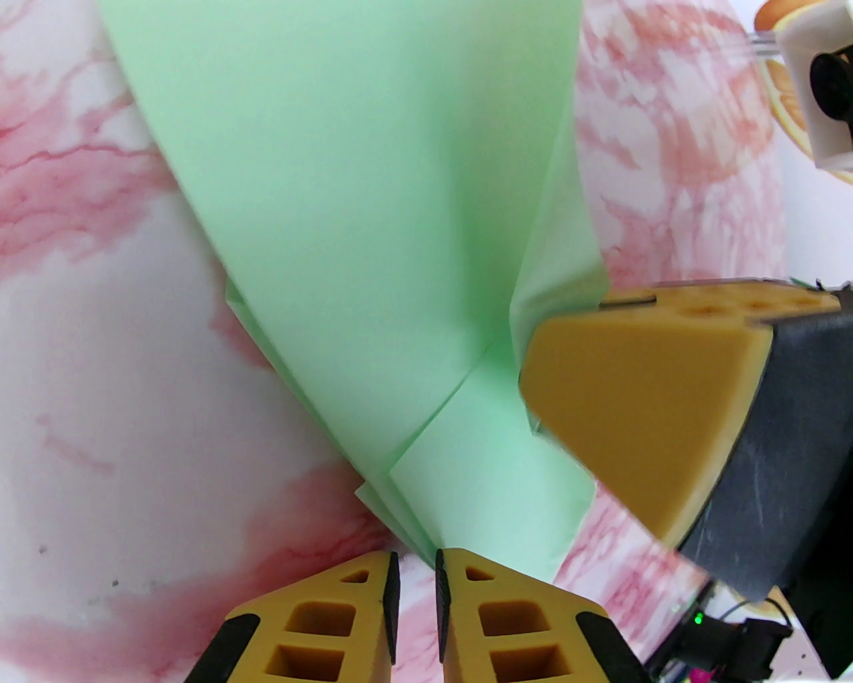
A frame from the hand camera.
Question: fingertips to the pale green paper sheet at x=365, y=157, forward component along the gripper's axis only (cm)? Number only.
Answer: 2.3

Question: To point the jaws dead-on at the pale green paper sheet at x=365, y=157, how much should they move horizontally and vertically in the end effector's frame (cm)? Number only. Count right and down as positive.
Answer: -0.3, -7.8

